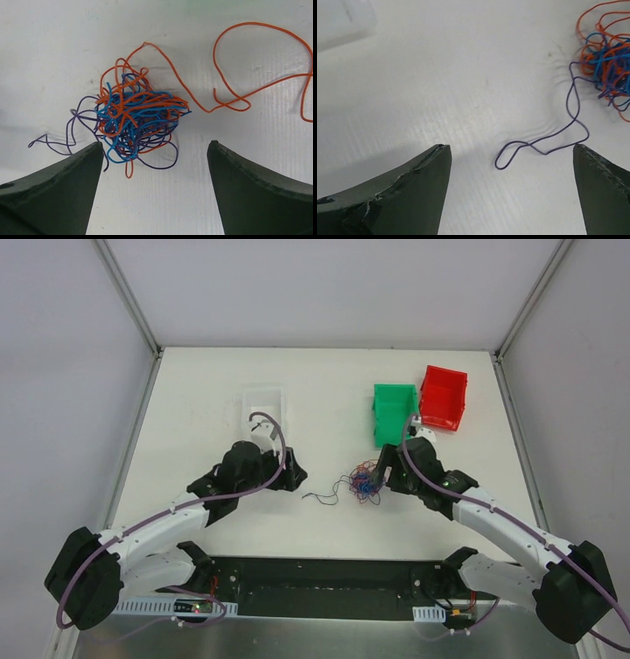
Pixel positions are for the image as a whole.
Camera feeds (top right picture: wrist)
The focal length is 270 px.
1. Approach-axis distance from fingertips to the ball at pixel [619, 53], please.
152 millimeters
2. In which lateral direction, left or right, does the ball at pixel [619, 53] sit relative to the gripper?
right
